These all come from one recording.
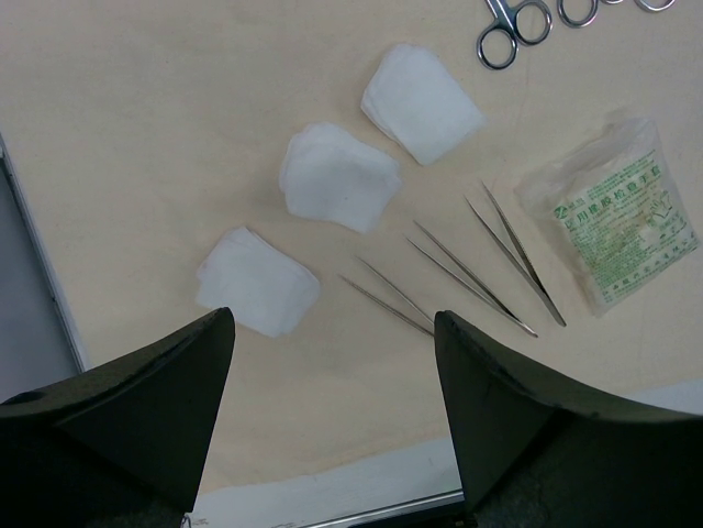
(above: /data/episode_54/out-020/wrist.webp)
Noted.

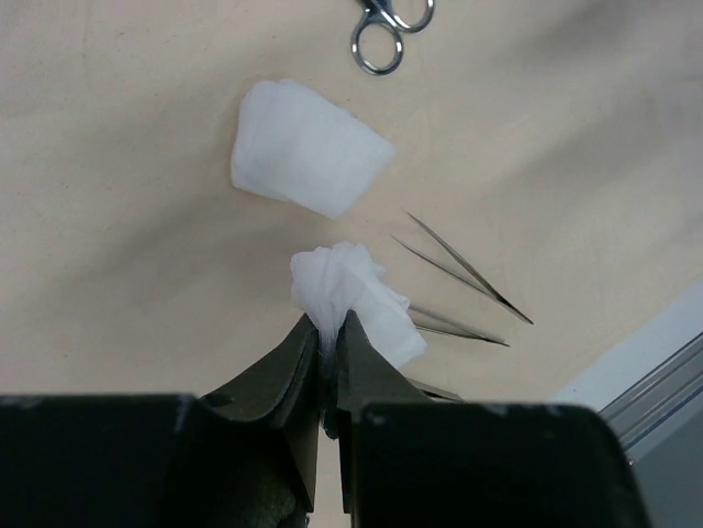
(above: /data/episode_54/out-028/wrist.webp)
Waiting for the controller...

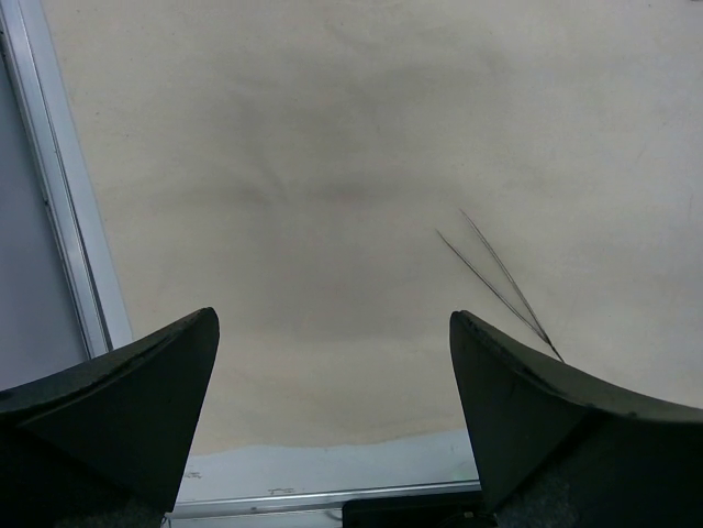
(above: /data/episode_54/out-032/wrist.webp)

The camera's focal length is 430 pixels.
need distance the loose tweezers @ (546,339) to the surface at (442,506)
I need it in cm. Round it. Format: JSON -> {"result_cm": 16}
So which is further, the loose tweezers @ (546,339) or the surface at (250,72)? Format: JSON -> {"result": "loose tweezers @ (546,339)"}
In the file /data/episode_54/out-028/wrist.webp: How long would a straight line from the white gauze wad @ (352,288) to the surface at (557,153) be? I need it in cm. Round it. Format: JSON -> {"result_cm": 21}
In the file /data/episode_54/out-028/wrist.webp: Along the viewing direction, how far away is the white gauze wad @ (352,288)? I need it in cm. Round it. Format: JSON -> {"result_cm": 13}
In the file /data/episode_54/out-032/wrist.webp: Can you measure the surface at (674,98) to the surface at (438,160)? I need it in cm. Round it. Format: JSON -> {"result_cm": 13}
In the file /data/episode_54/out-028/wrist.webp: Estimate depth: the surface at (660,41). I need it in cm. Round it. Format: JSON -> {"result_cm": 28}
